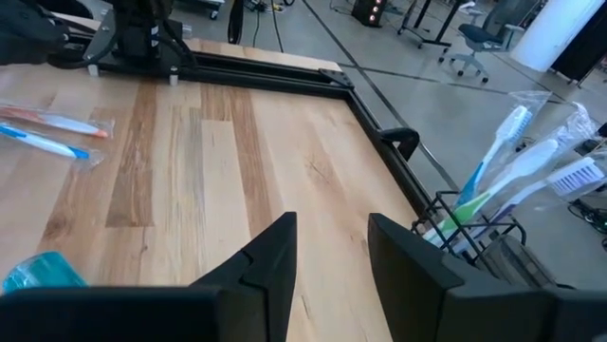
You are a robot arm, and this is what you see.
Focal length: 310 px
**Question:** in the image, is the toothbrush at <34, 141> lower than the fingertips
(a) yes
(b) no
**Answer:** b

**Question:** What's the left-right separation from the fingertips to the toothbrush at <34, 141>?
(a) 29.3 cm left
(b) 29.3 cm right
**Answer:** a

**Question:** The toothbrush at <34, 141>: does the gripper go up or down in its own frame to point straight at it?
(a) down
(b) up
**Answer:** a

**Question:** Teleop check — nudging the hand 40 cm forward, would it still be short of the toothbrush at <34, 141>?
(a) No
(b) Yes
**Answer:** a

